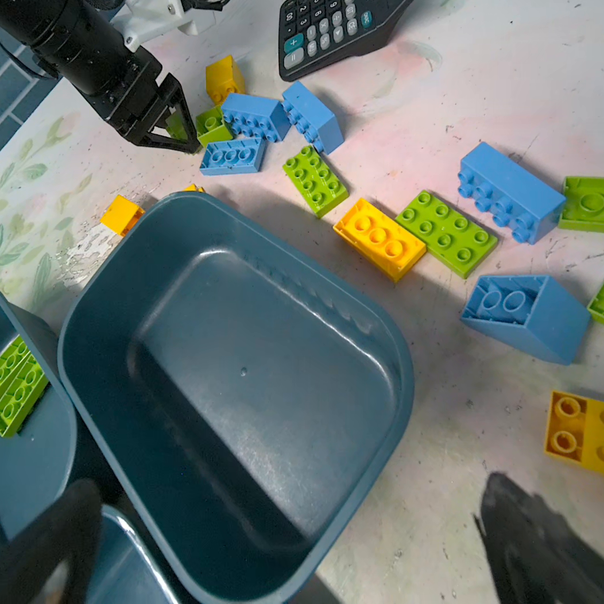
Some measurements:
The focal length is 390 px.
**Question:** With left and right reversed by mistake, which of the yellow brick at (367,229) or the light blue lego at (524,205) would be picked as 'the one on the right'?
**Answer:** The yellow brick.

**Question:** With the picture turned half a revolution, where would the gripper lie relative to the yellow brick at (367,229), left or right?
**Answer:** Right.

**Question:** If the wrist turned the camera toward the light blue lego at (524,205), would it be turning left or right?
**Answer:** Right.

